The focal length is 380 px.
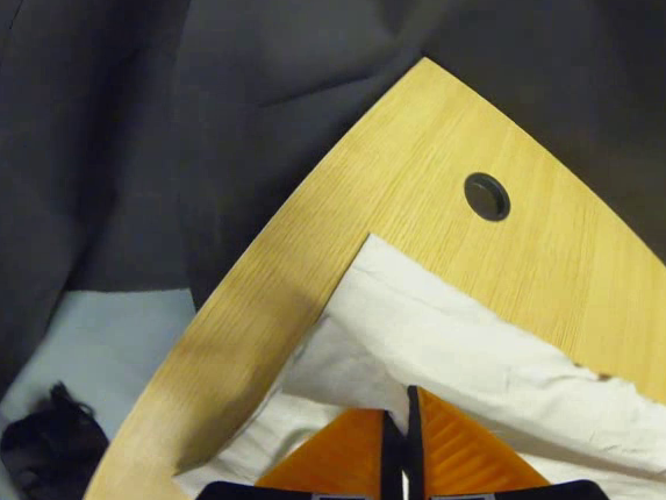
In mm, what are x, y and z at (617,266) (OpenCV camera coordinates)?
(337, 29, 349)

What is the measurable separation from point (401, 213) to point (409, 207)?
0.010 meters

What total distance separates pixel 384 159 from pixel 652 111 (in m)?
0.300

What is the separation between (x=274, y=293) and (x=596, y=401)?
1.058 ft

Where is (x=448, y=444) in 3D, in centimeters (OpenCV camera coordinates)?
(3.2, 6.9, 9.6)

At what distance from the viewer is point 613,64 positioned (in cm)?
24.3

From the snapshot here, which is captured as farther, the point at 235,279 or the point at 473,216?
the point at 473,216

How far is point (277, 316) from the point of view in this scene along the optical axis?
0.746 feet

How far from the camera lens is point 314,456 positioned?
0.094m

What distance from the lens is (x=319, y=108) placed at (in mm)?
351

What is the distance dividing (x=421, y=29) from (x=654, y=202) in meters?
0.389

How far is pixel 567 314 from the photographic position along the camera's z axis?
29.9 centimetres

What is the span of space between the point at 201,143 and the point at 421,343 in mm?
318

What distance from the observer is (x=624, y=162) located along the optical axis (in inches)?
13.09

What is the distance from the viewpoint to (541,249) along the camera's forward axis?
31.6 centimetres

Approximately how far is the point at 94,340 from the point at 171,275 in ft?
1.057

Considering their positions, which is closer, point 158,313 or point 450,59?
point 450,59

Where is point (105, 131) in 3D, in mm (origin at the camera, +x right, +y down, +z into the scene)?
(-272, -145, 353)

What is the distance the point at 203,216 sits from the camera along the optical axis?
487mm

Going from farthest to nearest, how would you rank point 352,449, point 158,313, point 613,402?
point 158,313
point 613,402
point 352,449

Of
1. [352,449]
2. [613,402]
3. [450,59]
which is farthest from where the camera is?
[450,59]

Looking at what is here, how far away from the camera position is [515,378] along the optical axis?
0.257 m

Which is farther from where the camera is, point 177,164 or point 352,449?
point 177,164
